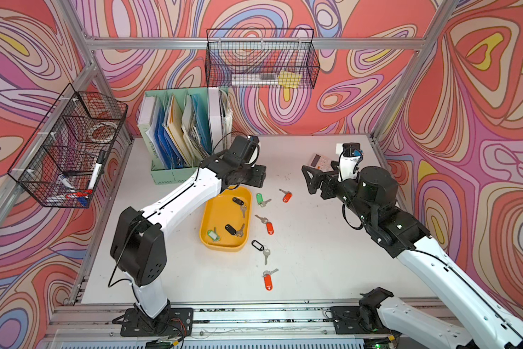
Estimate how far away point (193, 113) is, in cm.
99.6
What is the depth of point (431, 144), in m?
0.907
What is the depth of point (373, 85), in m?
1.069
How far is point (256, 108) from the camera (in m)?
1.160
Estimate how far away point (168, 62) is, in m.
0.991
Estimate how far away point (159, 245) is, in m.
0.459
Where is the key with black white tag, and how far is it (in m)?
(254, 243), 0.902 m
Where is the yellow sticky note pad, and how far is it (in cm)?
(286, 78), 93.1 cm
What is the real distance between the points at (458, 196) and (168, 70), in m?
1.082
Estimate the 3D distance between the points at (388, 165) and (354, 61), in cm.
50.0
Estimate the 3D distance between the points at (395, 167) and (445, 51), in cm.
47.4
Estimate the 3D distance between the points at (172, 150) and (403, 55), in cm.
93.1
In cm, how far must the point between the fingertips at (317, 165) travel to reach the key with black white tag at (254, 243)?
36.7
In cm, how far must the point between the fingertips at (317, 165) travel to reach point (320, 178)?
10.1
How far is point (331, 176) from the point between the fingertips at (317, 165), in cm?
10.7
